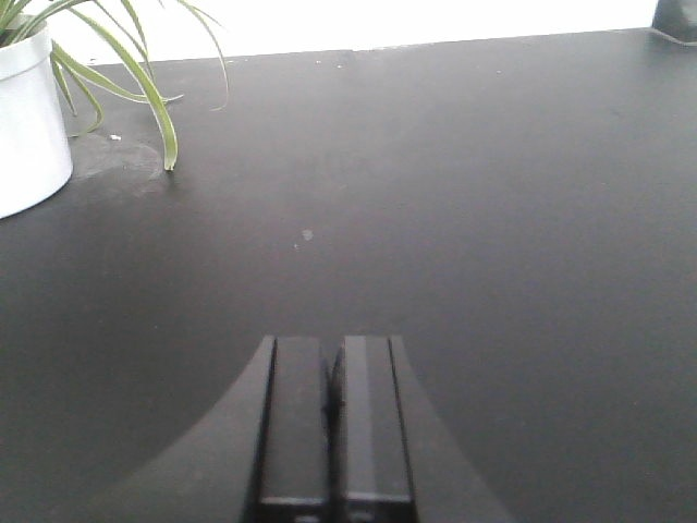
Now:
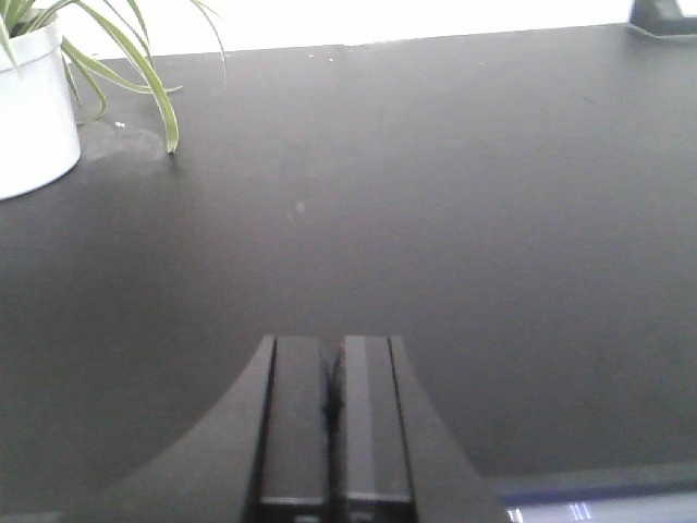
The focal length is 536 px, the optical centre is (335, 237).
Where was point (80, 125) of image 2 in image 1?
[72, 138]
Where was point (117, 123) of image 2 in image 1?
[112, 136]
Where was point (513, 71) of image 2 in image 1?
[532, 79]
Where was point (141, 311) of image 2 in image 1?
[131, 356]
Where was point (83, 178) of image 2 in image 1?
[75, 197]
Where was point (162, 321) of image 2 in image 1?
[155, 370]
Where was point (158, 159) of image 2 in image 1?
[156, 177]
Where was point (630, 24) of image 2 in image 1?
[654, 29]
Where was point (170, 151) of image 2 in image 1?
[168, 169]
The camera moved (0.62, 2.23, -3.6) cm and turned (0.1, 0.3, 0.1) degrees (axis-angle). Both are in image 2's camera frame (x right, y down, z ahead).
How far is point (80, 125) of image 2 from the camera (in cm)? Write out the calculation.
Same point in image 1: (72, 138)
Lens distortion: small
Corrected for the turn = (72, 138) rotated by (-0.1, -0.3, -0.1) degrees = (68, 139)
Disparity in y = 139 − 125 = 14 px
Pixels from centre = 139 − 237 = -98 px
Depth = (focal length × move down − pixels from centre × move ahead) ÷ disparity = (536 × 2.23 − (-98) × (-3.6)) ÷ 14 = (1195.28 − 352.8) ÷ 14 = 842.48 ÷ 14 = 60.2 cm
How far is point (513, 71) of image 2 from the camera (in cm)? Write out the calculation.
Same point in image 1: (532, 79)
Lens distortion: small
Corrected for the turn = (532, 79) rotated by (-0.1, -0.3, -0.1) degrees = (528, 80)
Disparity in x = 528 − 513 = 15 px
Pixels from centre = 528 − 335 = 193 px
Depth = (focal length × move right − pixels from centre × move ahead) ÷ disparity = (536 × 0.62 − 193 × (-3.6)) ÷ 15 = (332.32 − (-694.8)) ÷ 15 = 1027.12 ÷ 15 = 68.5 cm
